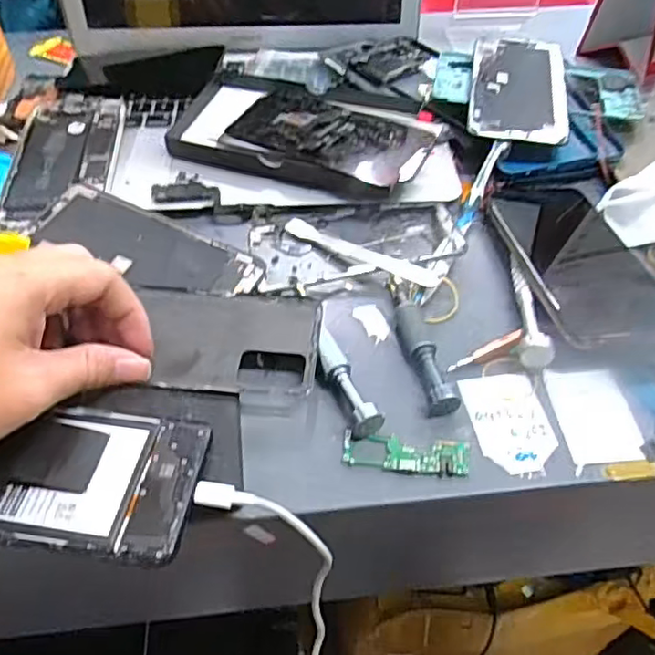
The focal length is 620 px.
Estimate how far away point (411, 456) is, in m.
0.319
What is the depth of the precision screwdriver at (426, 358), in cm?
35.4
